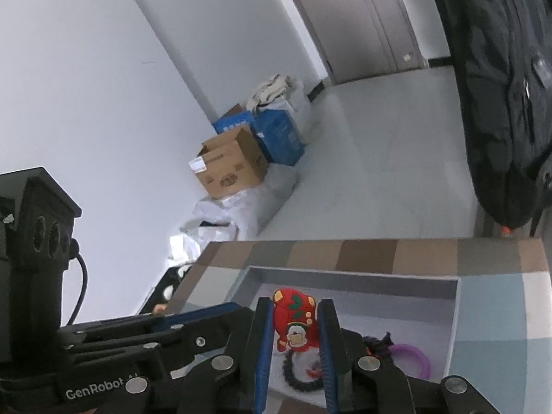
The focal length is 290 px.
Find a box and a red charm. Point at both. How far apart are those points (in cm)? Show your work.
Box: at (231, 162), depth ≈ 111.0 cm
Red charm: at (295, 321), depth ≈ 12.0 cm
Offset in the image plane ≈ 41.8 cm
Depth offset = 111.0 - 12.0 = 99.0 cm
Straight-line distance = √(offset in the image plane² + depth offset²) = √(41.8² + 99.0²) = 107.5 cm
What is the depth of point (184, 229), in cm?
114.6
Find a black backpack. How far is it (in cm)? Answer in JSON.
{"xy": [516, 120], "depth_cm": 24.8}
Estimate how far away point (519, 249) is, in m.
0.206
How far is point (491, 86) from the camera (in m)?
0.247
